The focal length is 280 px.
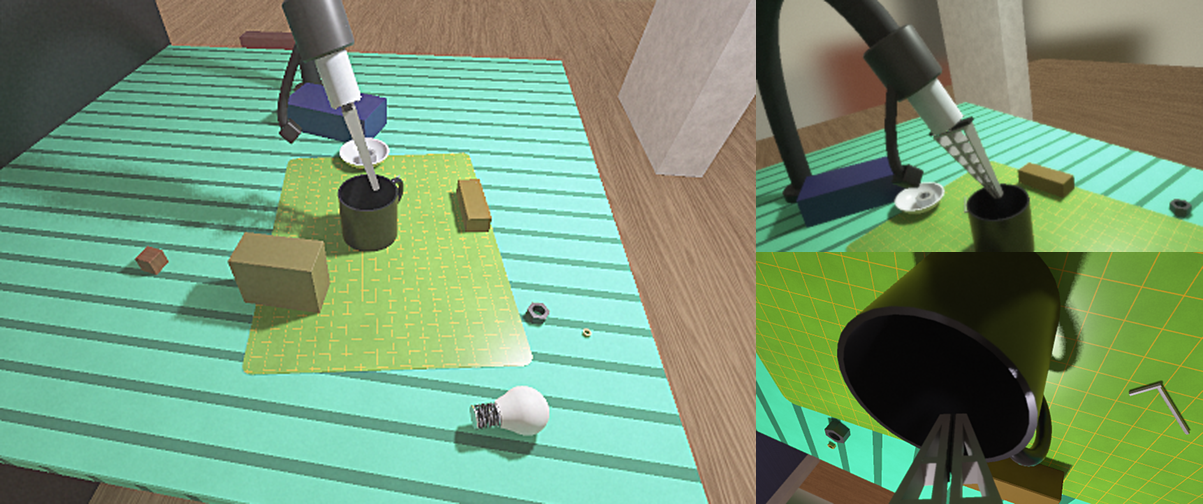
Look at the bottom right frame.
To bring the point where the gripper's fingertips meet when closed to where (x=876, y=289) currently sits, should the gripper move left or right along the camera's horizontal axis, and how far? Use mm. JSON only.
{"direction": "left", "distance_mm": 59}

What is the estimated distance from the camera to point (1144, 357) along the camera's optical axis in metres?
0.168

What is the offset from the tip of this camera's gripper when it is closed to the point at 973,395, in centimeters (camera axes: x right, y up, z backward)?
(0.8, 0.9, -5.1)

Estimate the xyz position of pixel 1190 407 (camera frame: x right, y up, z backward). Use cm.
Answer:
(13.5, -1.9, -18.2)

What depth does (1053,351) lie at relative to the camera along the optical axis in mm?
185

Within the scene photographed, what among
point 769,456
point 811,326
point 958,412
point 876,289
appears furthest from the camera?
point 769,456

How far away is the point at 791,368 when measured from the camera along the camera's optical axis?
0.986 feet

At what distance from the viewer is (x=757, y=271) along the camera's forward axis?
0.220 metres

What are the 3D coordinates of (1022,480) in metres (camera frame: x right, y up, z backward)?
(0.039, -0.095, -0.262)

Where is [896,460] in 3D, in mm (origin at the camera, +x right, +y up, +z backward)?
(-110, -109, -377)

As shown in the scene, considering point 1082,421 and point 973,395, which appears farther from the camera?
point 1082,421

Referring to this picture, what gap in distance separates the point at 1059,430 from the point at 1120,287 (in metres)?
0.127

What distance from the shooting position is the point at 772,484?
4.358 ft

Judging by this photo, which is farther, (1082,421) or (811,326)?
(811,326)

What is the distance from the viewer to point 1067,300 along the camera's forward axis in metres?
0.160

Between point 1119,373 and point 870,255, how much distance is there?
0.574 feet

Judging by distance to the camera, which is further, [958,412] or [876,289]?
[876,289]

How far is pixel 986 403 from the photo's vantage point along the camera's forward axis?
0.570ft

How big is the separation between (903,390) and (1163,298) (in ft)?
0.480

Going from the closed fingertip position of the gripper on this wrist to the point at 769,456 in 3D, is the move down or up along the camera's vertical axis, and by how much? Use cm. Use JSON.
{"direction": "down", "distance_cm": 31.4}

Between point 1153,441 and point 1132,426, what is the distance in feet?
0.073

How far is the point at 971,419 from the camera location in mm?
167

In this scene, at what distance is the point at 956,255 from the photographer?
0.124m

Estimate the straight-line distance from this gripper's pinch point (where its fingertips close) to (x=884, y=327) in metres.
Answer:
0.062

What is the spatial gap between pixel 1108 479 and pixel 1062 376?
129mm

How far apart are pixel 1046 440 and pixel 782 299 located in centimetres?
23.4

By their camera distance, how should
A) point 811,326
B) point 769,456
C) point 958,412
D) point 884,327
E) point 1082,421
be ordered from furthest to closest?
point 769,456, point 811,326, point 1082,421, point 958,412, point 884,327
